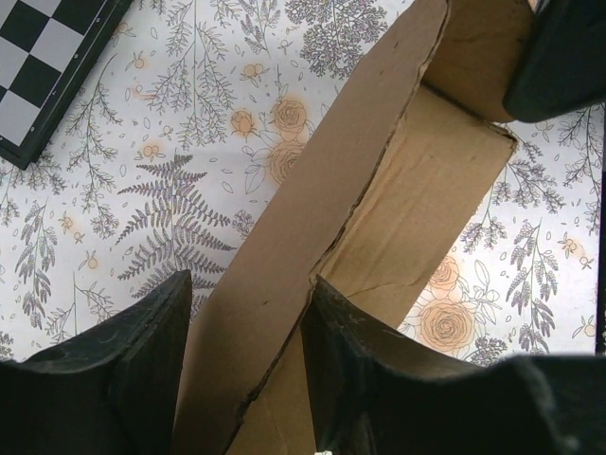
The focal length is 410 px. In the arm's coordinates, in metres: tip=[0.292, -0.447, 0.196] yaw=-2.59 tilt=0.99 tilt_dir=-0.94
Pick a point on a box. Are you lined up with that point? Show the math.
Box: pixel (405, 155)
Where the gripper would land if lowered vertically: (249, 283)
Error right in the picture ≈ 0.054 m
Error up in the picture ≈ 0.044 m
Picture right, in the arm's axes = (cos(yaw), sin(yaw)) = (cos(-2.59), sin(-2.59)) = (-0.852, -0.524)
Picture up, in the arm's axes = (-sin(yaw), cos(yaw)) = (0.524, -0.852)
Move = error right × picture right + error up × picture up = 0.054 × (-0.852, -0.524) + 0.044 × (0.524, -0.852) = (-0.023, -0.066) m
Goal = tip + move = (0.292, -0.447) + (-0.023, -0.066) = (0.269, -0.513) m
Length of the move = √((-0.023)² + (-0.066)²) = 0.070 m
Lined up (within 0.02 m)? 0.070 ≥ 0.02, so no
